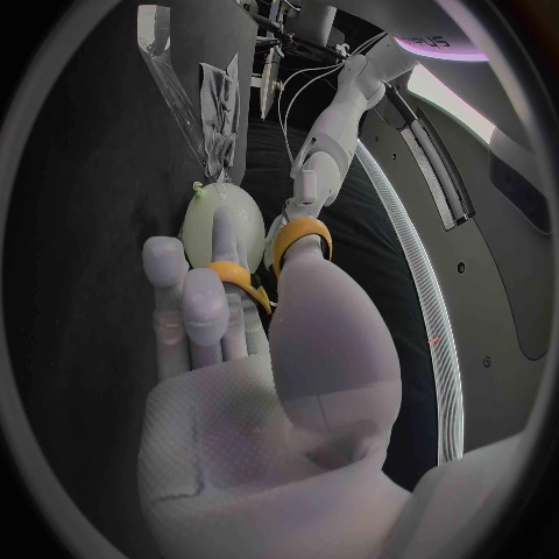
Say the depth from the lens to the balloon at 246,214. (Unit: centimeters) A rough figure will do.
24
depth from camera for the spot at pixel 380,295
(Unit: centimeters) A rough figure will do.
105
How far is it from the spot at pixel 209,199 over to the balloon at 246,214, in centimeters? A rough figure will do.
6
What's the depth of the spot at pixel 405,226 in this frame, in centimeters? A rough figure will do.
132
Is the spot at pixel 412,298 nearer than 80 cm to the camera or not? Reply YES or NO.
NO
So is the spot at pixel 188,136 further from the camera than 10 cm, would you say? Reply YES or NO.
YES
